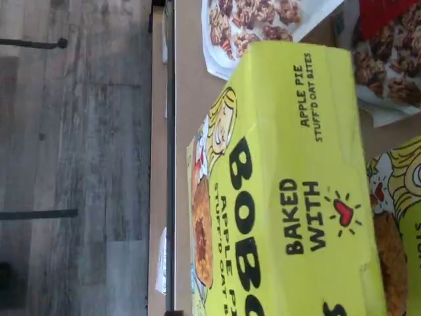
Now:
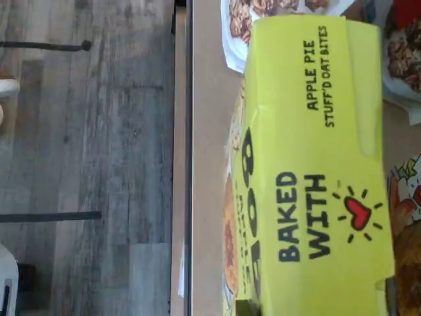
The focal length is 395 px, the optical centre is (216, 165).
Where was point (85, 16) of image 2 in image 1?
[62, 13]
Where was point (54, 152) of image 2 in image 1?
[29, 149]
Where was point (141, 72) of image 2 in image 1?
[117, 70]
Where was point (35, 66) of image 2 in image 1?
[9, 63]
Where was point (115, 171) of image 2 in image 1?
[92, 169]
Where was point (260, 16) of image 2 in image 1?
[238, 28]
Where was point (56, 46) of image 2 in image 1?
[31, 42]
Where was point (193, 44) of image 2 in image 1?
[175, 49]
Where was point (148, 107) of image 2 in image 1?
[125, 105]
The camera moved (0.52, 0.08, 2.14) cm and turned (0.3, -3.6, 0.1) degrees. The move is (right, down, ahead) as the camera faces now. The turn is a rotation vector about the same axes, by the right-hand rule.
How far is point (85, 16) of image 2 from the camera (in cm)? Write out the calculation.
In image 1: (62, 13)
Lens distortion: small
With the camera's turn undone = (62, 13) rotated by (-0.3, 3.6, -0.1) degrees = (90, 19)
Parallax in x = 90 − 85 = 5 px, too small to triangulate
Depth ≈ 113.1 cm
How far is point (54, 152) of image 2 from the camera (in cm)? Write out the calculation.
In image 1: (29, 149)
Lens distortion: small
With the camera's turn undone = (29, 149) rotated by (-0.3, 3.6, -0.1) degrees = (59, 152)
Parallax in x = 59 − 54 = 5 px, too small to triangulate
Depth ≈ 100.4 cm
